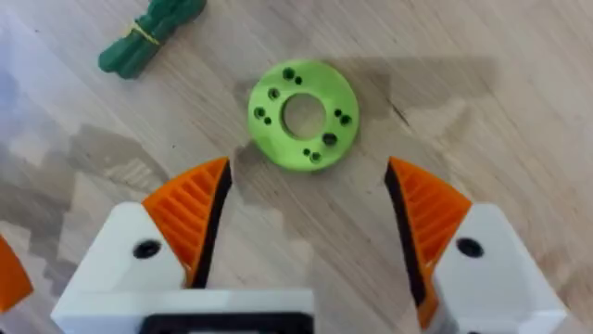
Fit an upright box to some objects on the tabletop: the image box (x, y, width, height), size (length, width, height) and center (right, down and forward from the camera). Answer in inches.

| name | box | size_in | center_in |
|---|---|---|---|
| green ring | [247, 60, 113, 112] | [3.4, 3.4, 0.9] | [0.2, -1.6, 10.9] |

